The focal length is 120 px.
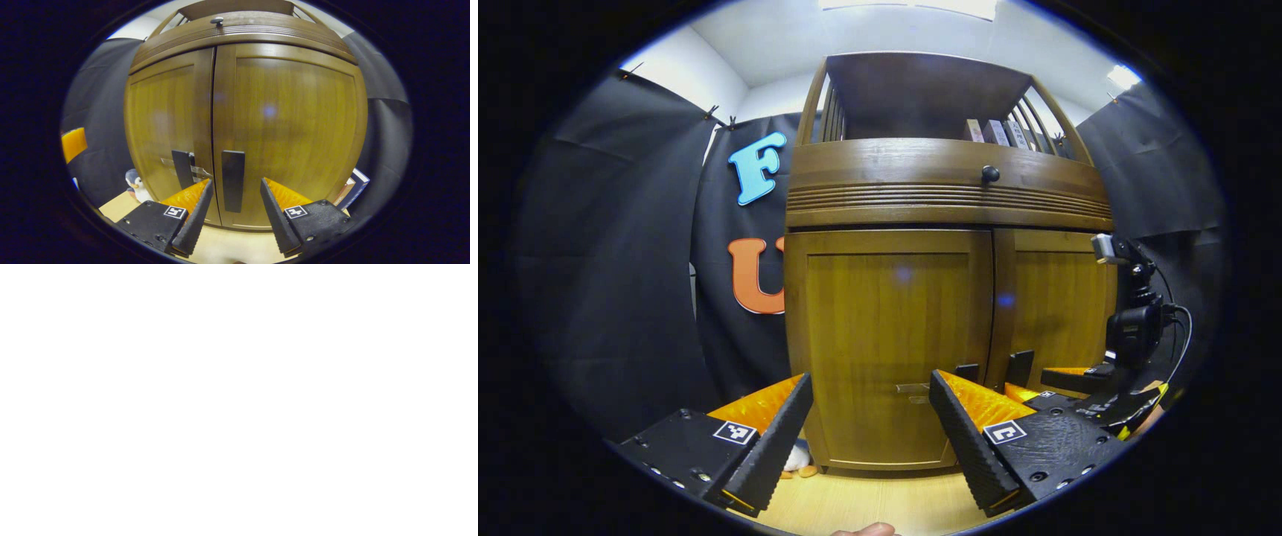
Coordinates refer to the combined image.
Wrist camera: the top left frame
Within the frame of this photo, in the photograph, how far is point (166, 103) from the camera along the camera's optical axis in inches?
7.34

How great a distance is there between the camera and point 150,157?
0.227 m

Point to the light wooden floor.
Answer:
[228, 249]

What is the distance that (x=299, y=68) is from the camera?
13.8cm

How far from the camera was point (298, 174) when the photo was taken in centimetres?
18.9

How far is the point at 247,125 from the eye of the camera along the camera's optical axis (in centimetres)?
18.0

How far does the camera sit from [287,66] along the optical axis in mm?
141

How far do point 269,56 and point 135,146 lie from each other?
0.377m

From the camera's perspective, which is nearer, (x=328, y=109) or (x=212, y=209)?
(x=328, y=109)

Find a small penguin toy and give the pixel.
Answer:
[134, 183]

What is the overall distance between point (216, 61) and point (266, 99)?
0.112 m

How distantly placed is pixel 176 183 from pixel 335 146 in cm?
36.0

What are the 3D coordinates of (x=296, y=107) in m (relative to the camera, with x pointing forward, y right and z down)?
(0.158, 0.092, -0.047)

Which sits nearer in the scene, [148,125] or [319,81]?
[319,81]

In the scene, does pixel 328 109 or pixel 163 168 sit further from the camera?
pixel 163 168

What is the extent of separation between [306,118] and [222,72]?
0.156 metres

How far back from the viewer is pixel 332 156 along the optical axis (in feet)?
0.546

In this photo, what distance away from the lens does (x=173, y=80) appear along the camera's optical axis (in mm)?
173

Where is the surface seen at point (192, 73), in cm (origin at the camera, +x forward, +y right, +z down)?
(16.7, -7.3, -12.0)
